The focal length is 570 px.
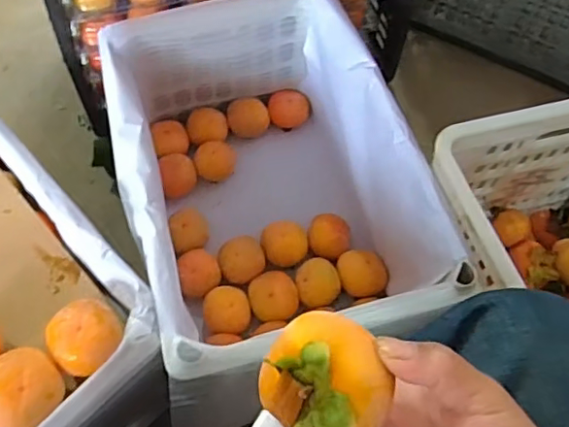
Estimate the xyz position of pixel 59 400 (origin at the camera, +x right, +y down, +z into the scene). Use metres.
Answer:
(-0.176, 0.145, 0.446)

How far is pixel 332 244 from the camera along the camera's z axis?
72.2 centimetres

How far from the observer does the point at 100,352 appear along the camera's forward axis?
18.11 inches

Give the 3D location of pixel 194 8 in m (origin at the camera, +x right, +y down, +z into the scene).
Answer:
(-0.110, -0.250, 0.667)

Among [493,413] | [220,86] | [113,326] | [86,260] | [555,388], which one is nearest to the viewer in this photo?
[493,413]

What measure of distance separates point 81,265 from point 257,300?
228 millimetres

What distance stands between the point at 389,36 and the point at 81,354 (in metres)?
0.656

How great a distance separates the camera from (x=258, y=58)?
76.0 centimetres

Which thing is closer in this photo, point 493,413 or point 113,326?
point 493,413

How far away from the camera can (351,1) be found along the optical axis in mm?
756

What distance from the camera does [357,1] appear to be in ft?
2.504

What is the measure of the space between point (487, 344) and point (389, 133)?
28.0 centimetres

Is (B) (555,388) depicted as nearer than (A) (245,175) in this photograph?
Yes

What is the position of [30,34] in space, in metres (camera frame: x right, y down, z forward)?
(-0.439, -0.309, 0.931)

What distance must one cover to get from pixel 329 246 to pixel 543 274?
0.248 meters

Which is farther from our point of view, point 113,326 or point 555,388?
point 113,326

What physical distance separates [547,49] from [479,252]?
56.8cm

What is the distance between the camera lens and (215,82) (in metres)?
0.770

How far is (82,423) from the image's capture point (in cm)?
45.6

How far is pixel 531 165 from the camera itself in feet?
2.189

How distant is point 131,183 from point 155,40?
0.643 feet

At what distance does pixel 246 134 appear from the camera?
80.8cm

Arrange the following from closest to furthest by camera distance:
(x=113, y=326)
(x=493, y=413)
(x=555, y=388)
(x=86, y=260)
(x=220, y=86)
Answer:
(x=493, y=413) < (x=555, y=388) < (x=113, y=326) < (x=86, y=260) < (x=220, y=86)
